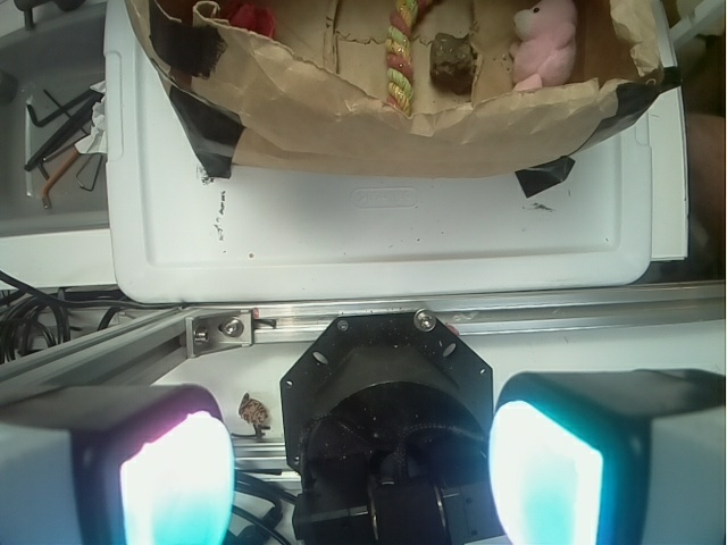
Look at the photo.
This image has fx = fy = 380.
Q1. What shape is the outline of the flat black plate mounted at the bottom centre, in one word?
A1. Octagonal

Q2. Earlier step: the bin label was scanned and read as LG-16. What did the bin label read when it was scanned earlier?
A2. The bin label read LG-16.

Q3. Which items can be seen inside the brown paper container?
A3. Pink plush toy, twisted rope, dark rough lump, red item

Q4. Roughly how far is the rock at (453, 60) from the aluminium rail at (304, 323) in the actual scene?
A4. Approximately 0.224 m.

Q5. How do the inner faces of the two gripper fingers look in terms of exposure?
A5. They glow so brightly that they look washed out to white, with coloured tints.

